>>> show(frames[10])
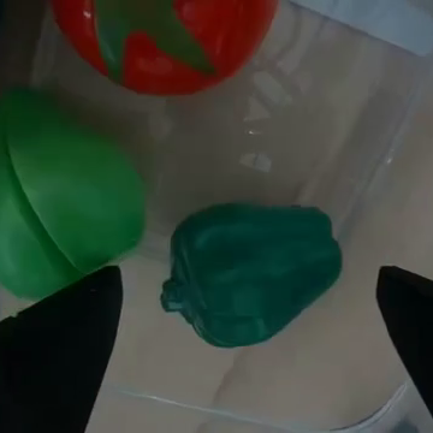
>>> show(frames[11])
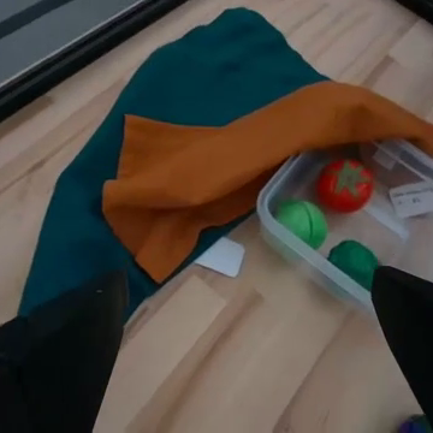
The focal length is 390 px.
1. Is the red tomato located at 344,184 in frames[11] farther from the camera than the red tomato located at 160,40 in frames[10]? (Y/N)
Y
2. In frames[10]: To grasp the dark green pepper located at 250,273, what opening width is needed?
5.4 cm
